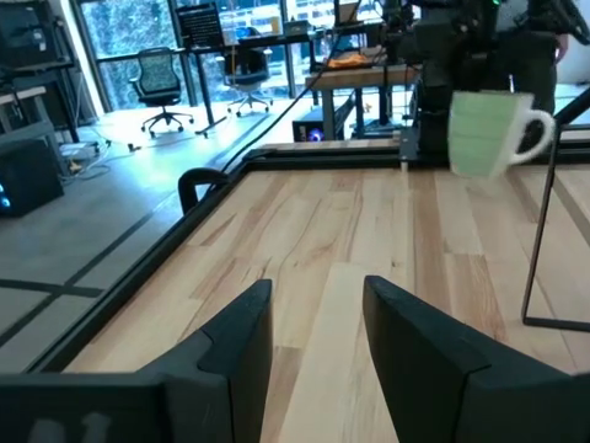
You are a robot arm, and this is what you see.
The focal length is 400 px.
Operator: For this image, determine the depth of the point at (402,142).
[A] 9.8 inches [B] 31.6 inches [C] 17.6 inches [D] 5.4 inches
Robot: B
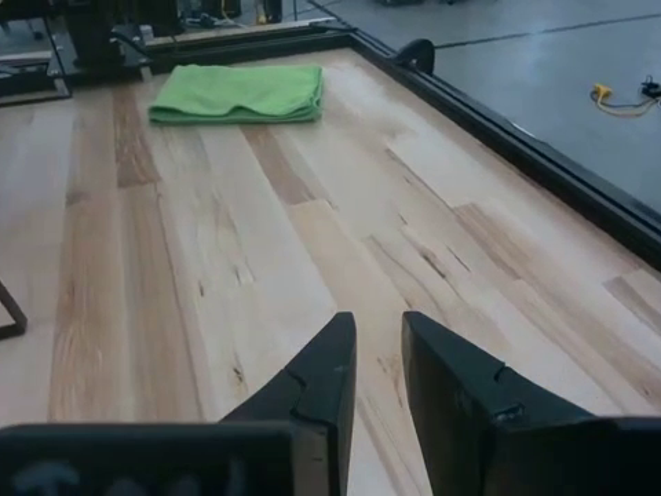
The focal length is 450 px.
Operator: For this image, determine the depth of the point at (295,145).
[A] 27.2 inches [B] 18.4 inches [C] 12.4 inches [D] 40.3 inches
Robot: B
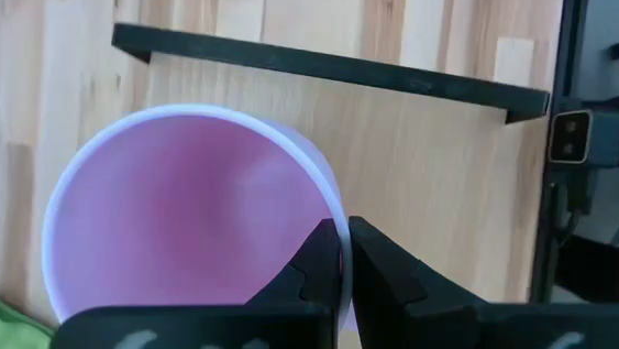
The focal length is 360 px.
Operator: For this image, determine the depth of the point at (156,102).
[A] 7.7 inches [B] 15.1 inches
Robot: A
